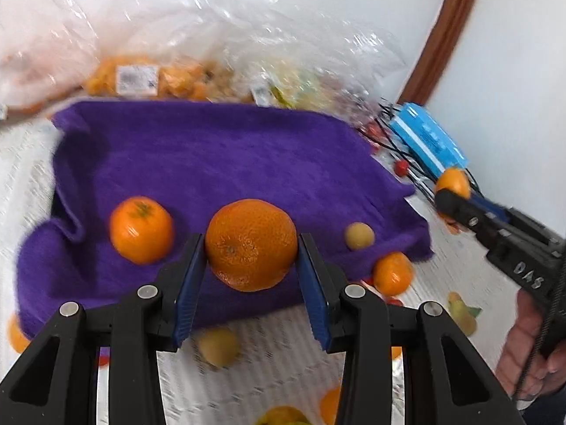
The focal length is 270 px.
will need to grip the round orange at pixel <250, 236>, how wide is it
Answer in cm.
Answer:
3.8 cm
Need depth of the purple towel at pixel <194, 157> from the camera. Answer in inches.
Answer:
10.6 in
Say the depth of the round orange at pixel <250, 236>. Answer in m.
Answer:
0.103 m
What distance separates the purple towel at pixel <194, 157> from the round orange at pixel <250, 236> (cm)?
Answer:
17.9 cm
